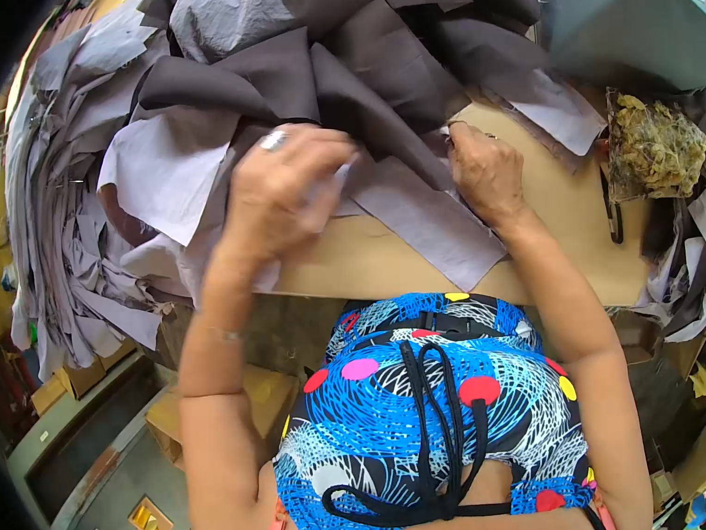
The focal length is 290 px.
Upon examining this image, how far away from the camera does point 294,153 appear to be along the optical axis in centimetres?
17.5

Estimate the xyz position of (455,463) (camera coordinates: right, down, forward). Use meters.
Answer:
(0.055, 0.116, 0.128)

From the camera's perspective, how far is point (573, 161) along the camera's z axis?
237mm

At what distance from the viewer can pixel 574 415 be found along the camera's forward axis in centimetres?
14.1

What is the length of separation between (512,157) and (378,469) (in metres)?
0.28

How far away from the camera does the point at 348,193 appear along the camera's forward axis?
0.31 m

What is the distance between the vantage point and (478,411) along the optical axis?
15.0 centimetres

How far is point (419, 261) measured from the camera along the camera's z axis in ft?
1.04

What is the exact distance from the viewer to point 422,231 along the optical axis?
31.1 centimetres

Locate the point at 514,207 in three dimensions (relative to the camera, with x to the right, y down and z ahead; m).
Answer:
(0.151, -0.057, 0.235)

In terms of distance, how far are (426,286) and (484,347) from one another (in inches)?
4.77

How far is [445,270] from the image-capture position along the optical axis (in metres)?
0.32

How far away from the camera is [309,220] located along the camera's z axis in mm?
198

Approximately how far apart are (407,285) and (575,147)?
9.81 inches

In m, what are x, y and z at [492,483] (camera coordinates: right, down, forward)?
(0.082, 0.139, 0.124)
